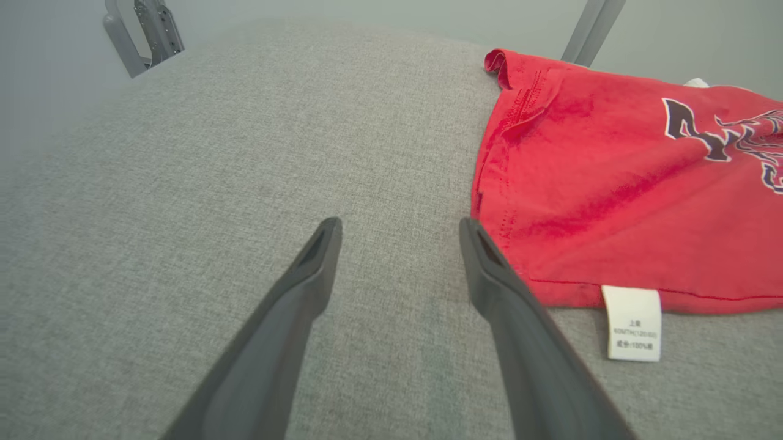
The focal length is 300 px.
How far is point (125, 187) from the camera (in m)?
0.165
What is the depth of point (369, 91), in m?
0.243
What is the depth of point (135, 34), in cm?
72.7
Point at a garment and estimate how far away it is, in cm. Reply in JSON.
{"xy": [629, 178], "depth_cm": 17.1}
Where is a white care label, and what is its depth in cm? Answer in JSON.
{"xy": [632, 303], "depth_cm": 13.3}
